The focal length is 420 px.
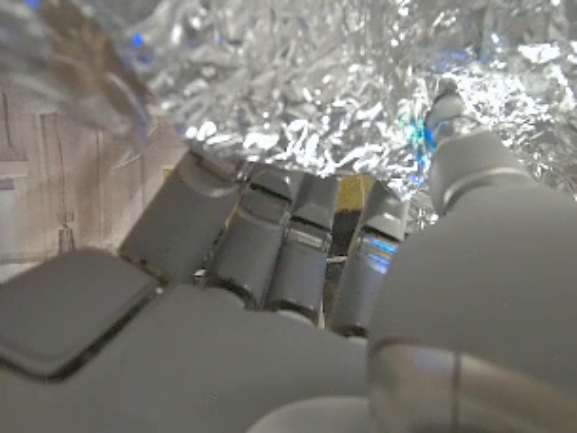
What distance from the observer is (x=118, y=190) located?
1.743 ft

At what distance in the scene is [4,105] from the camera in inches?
19.94

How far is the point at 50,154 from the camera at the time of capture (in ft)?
1.716

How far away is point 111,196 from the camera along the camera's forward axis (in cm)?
53.0

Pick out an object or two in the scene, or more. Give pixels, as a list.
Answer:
- foil [464, 29]
